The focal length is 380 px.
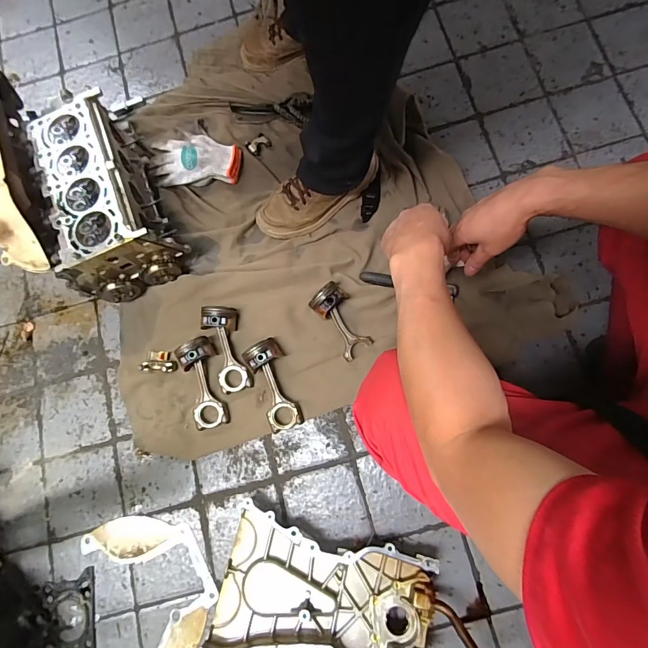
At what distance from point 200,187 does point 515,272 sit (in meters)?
0.676

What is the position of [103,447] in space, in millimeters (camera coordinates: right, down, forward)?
(-437, 244, 756)

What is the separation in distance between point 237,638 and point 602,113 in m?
1.171

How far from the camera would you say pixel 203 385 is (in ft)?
2.442

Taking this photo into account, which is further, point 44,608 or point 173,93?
point 173,93

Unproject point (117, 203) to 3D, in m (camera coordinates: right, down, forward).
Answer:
(-0.368, -0.214, 0.681)

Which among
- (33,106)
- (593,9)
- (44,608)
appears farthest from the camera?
(33,106)

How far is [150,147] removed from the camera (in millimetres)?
859

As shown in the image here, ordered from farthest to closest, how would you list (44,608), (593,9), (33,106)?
(33,106)
(593,9)
(44,608)

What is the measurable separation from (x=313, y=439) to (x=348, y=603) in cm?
26.6

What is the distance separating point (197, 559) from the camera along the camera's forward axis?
699 mm

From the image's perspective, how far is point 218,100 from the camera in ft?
2.835

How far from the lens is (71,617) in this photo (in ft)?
2.243

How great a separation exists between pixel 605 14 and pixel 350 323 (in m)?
0.827

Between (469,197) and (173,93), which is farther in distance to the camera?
(173,93)

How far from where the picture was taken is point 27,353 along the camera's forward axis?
801 millimetres

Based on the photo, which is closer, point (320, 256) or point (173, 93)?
point (320, 256)

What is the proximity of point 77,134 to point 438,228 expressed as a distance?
69.2 cm

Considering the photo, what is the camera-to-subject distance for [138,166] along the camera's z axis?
80.2 cm

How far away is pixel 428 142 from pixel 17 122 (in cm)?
83.4

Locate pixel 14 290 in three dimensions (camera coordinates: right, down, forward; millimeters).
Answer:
(-675, -72, 834)

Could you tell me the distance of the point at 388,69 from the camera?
1.634 feet

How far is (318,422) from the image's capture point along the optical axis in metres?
0.736
